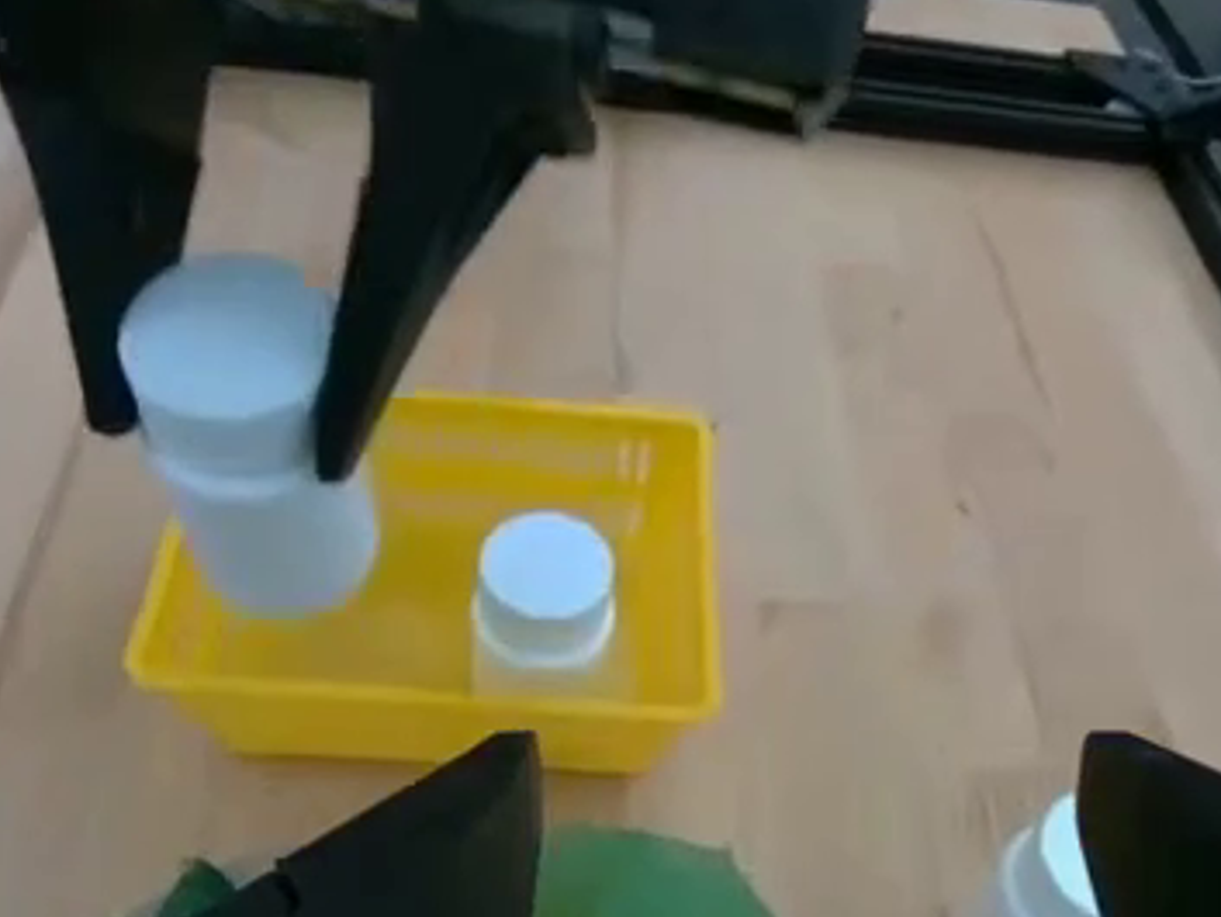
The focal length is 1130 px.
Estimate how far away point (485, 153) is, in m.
0.17
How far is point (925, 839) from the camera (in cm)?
34.7
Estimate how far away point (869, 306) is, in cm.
50.2
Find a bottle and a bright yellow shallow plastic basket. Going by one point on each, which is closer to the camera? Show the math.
Bottle: at (226, 323), depth ≈ 19.2 cm
Bright yellow shallow plastic basket: at (281, 686), depth ≈ 28.6 cm
Depths: 19.2 < 28.6
Closer: bottle
